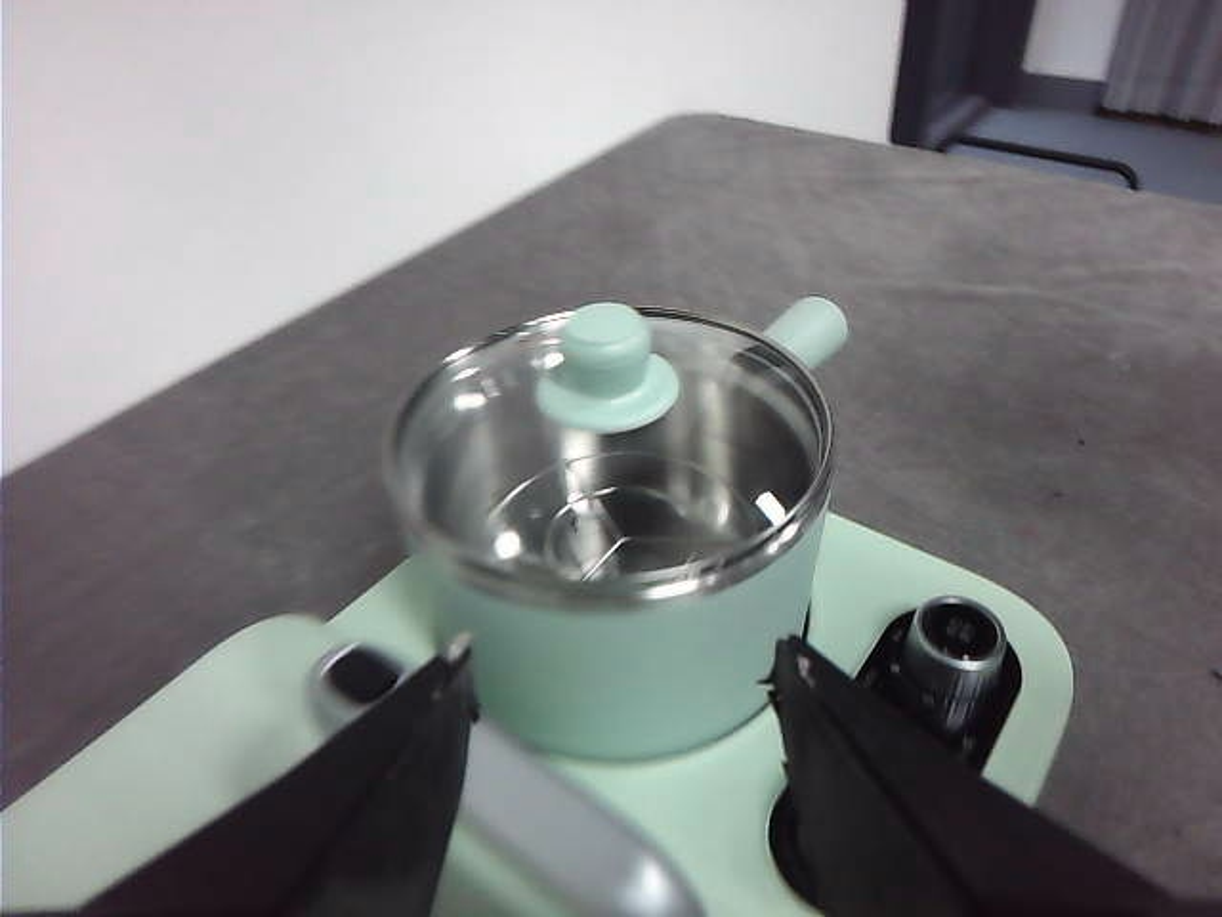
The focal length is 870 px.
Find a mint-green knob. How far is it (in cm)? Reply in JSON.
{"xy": [613, 386], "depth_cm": 28.7}
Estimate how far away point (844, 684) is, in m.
0.103
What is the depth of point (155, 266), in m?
0.573
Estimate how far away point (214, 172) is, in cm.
58.1
